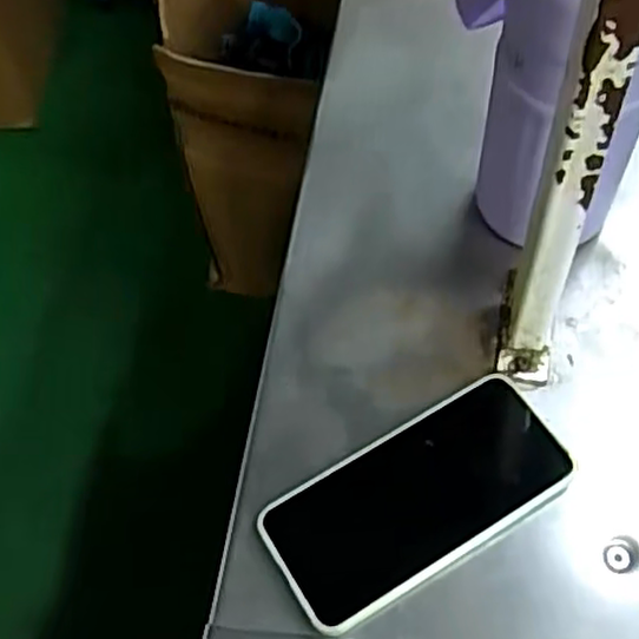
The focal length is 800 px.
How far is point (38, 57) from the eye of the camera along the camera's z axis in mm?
1671

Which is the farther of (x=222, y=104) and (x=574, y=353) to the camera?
(x=222, y=104)

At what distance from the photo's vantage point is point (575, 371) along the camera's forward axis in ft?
1.504

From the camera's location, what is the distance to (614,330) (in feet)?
1.548

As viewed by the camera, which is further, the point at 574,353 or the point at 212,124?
the point at 212,124

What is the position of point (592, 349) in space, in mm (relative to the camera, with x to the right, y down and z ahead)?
(165, 19, 466)

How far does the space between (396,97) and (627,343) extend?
26.5 cm

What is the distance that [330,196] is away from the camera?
543mm

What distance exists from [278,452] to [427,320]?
126 mm

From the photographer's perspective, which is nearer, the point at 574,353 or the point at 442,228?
the point at 574,353

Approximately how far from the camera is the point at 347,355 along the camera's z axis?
18.69 inches

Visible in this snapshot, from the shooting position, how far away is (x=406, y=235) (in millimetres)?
531

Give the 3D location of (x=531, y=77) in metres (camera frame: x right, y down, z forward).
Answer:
(0.109, -0.122, 0.406)

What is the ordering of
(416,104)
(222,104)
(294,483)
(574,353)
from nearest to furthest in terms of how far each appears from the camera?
(294,483), (574,353), (416,104), (222,104)

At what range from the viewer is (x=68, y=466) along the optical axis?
1206mm

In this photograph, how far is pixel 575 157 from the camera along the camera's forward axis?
335 mm

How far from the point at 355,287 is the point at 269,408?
0.100m

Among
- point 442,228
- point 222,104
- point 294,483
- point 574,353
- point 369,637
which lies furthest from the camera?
point 222,104

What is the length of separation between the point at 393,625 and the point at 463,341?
17.4 centimetres

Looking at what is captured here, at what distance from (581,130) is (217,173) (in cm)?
84.9

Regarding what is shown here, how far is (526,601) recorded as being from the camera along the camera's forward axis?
0.387m

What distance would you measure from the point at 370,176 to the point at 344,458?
0.721ft

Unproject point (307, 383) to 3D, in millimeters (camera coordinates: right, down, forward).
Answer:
(-6, 38, 467)
